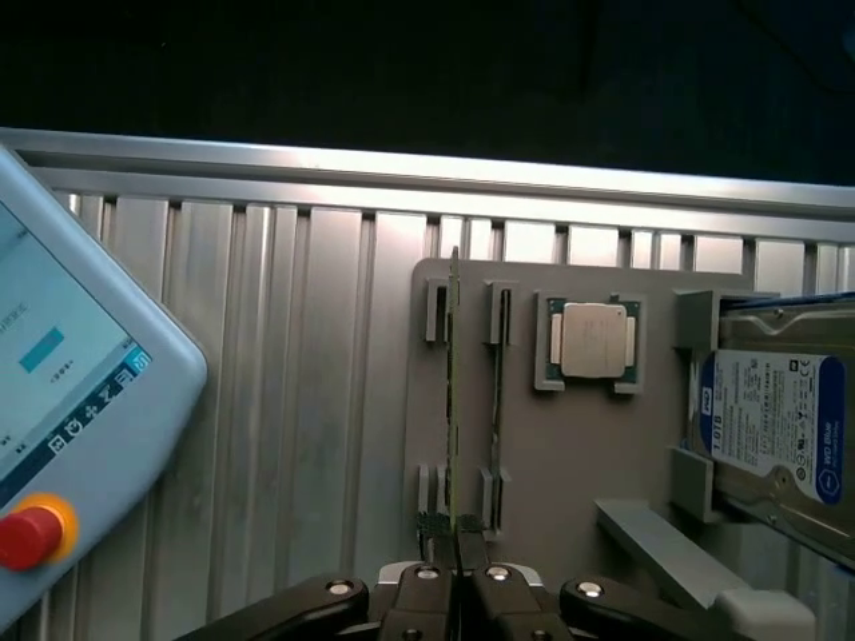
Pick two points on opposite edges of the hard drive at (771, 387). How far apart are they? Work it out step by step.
True size ≈ 10.5 cm
Opposite edges: (771, 299), (771, 525)
Size in pixels = 525 - 299 = 226 px
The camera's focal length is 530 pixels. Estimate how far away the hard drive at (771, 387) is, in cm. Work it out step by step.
Distance from the camera = focal length × true size / size in pixels = 530 × 10.5 / 226 = 24.6 cm
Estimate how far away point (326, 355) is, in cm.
32.2
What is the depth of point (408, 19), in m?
1.186
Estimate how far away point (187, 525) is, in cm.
31.8
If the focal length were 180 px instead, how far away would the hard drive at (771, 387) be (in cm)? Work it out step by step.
Distance from the camera = focal length × true size / size in pixels = 180 × 10.5 / 226 = 8.4 cm
